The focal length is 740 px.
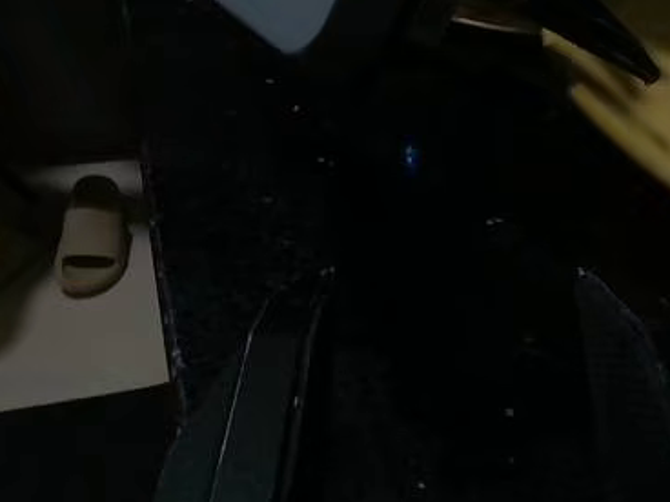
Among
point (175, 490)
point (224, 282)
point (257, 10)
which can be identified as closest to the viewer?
point (175, 490)

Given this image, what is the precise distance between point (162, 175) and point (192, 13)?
0.105m

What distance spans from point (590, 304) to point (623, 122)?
147 mm

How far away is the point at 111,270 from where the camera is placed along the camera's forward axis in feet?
4.172

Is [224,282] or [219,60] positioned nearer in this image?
[224,282]

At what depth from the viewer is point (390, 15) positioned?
0.383 feet

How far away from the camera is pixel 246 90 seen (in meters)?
0.270

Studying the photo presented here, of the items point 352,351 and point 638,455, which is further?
point 352,351

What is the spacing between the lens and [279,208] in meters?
0.228

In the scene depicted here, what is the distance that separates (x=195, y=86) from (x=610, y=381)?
8.24 inches

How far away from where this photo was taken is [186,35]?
0.294 meters

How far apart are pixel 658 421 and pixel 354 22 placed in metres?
0.073

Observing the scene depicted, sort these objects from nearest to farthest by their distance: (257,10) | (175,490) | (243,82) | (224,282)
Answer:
1. (175,490)
2. (257,10)
3. (224,282)
4. (243,82)

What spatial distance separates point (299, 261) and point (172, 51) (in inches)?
4.69

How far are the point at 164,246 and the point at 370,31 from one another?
0.114m

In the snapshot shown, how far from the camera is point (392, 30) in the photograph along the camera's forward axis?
0.119 metres

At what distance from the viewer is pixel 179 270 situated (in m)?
0.205

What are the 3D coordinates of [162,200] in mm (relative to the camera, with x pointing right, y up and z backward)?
(-51, 16, -225)

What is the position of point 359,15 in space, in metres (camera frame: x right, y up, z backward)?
(0.004, 0.037, -0.114)

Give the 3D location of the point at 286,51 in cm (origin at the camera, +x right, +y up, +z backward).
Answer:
(-0.8, 3.2, -11.8)

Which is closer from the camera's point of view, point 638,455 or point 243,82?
point 638,455

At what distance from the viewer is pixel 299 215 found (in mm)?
226

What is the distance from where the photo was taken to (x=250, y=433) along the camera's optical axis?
7.7 centimetres
